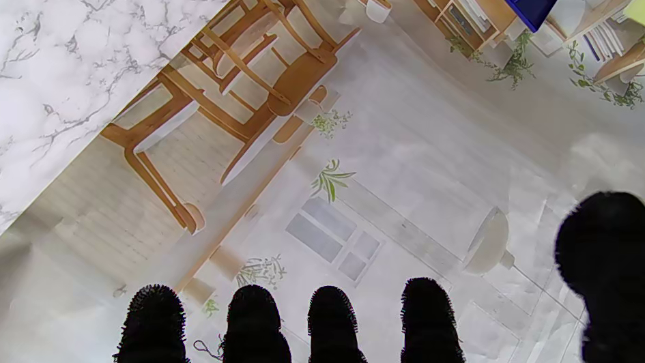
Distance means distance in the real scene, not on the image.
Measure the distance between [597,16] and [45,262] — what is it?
3.881 ft

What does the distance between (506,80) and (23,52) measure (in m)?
0.835

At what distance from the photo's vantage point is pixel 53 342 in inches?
18.17

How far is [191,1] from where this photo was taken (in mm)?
387

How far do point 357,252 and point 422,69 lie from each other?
1.338 feet

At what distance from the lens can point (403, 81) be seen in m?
0.747

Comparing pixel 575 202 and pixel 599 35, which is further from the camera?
pixel 599 35

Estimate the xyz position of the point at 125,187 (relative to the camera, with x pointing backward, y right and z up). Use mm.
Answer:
(-560, -284, -9)

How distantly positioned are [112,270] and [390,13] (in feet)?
2.237

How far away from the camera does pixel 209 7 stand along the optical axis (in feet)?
1.418

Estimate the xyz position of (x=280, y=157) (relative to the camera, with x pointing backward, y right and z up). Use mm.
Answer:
(-645, -69, 40)

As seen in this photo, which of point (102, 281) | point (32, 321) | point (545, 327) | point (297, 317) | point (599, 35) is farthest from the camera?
point (599, 35)

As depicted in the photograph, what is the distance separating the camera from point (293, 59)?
0.706 meters

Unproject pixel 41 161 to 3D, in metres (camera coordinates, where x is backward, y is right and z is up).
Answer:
(-0.368, -0.262, 0.018)

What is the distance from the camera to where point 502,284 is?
659mm

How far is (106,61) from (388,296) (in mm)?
501

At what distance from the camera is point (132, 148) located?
0.571m

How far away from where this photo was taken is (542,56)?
2.869 ft

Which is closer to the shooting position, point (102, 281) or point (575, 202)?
point (102, 281)

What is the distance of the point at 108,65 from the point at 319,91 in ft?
1.319

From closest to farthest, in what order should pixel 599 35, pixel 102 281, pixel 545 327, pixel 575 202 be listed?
pixel 102 281
pixel 545 327
pixel 575 202
pixel 599 35

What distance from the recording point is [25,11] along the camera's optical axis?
231mm
